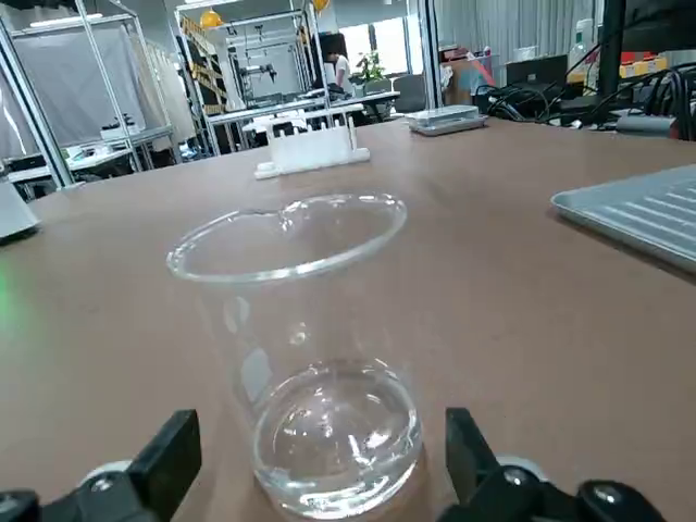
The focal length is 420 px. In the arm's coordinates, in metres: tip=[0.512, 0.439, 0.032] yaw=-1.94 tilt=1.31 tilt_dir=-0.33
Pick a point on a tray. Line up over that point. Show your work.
Tray: at (646, 212)
Going straight down, the gripper lands at: (337, 459)
Error right in the image ≈ 0.250 m
Error up in the image ≈ 0.204 m
Image right, in the arm's axes = (cos(yaw), sin(yaw)) = (cos(-1.94), sin(-1.94)) = (-0.361, -0.933)
Image up, in the arm's axes = (-sin(yaw), cos(yaw)) = (0.933, -0.361)
Move = error right × image right + error up × image up = 0.250 × (-0.361, -0.933) + 0.204 × (0.933, -0.361) = (0.100, -0.307) m
Goal = tip + move = (0.512, 0.439) + (0.100, -0.307) = (0.612, 0.132) m
Length of the move = √(0.100² + (-0.307)²) = 0.323 m
Lined up before the move (within 0.02 m)? 0.323 ≥ 0.02, so no
